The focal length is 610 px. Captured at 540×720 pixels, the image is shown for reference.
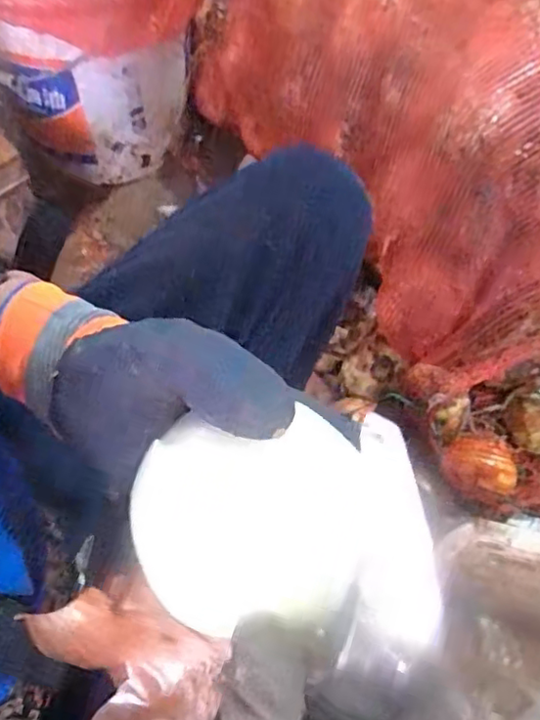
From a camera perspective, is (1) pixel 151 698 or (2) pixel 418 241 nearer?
(1) pixel 151 698

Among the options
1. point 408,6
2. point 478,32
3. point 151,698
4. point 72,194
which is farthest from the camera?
point 72,194

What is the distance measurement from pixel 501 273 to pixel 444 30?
236 millimetres

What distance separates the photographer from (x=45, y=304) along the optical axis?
0.917 feet

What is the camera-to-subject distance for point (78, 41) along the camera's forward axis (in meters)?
0.71

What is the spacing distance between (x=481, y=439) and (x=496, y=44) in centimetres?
36.4

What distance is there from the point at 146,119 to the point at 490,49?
1.413 feet

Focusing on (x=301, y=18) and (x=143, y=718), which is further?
(x=301, y=18)

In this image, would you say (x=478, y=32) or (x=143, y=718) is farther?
(x=478, y=32)

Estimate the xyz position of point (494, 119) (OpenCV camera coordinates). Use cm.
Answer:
(19.3, -20.1, 59.3)

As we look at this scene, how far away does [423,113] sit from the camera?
63.1 centimetres

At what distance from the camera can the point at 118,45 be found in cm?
72.7

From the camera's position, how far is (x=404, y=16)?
0.69m

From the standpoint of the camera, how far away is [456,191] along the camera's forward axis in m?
0.64

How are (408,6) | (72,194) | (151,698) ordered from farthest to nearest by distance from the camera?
(72,194) > (408,6) > (151,698)

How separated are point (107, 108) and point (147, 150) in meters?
0.10

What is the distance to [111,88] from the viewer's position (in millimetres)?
780

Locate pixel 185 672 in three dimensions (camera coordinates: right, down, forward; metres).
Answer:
(-0.038, 0.138, 0.247)

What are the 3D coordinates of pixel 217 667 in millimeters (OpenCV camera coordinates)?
(-23, 134, 243)

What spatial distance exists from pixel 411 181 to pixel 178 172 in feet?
1.39

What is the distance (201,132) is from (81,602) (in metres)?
0.87

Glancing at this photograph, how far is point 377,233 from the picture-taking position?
0.69 meters

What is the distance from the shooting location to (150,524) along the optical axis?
0.22m
